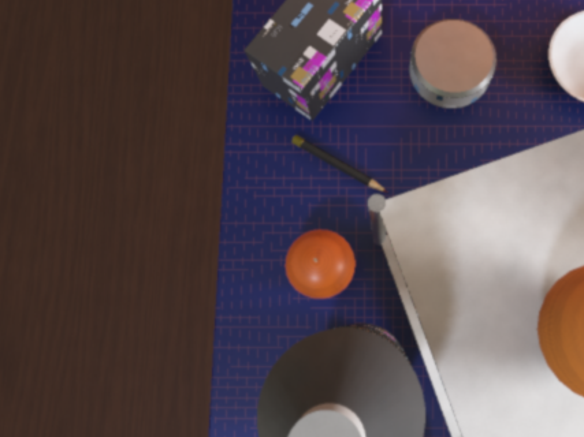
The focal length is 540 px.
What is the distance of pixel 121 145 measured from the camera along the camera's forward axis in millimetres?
1353

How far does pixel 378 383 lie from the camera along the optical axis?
0.251 m

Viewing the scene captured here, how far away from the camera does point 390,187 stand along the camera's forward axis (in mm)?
533

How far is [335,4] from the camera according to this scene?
49.2 centimetres

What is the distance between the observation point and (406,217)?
353 mm

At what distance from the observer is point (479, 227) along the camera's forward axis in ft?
1.126
